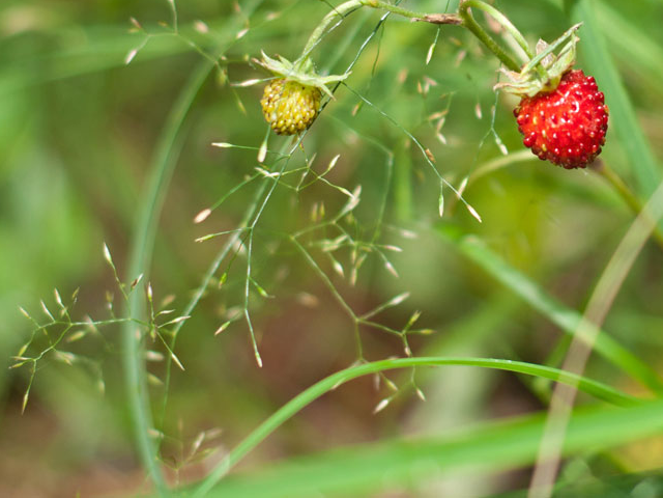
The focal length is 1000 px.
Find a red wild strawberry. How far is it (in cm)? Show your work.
Position in the image: (565, 121)
Endpoints: (536, 154), (597, 84)
Span in pixels = sqrt((597 - 536)**2 + (154 - 84)**2) = 93 px
Real span ~ 1.2 cm
Depth = focal length * real span / span in pixels = 1000 * 1.2 / 93 = 12.9 cm
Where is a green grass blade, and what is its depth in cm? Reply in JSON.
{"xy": [649, 174], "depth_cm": 16.1}
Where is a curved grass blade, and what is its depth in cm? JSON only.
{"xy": [554, 309], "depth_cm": 17.0}
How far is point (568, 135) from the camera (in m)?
0.124
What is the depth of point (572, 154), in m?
0.125
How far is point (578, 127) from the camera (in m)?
0.124
